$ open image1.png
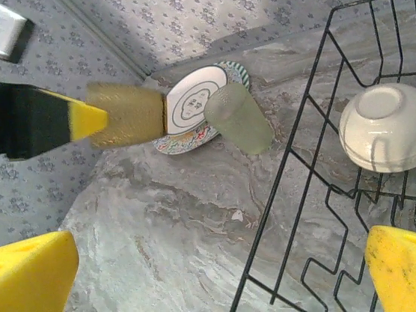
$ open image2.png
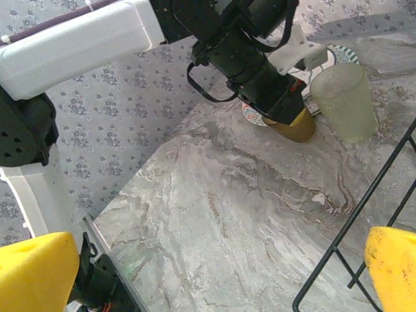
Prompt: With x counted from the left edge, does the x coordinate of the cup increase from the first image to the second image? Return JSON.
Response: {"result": "yes"}

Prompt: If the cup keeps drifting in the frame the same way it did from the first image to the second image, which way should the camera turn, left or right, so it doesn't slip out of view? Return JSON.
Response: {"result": "right"}

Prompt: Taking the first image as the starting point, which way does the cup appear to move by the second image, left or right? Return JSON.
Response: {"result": "right"}

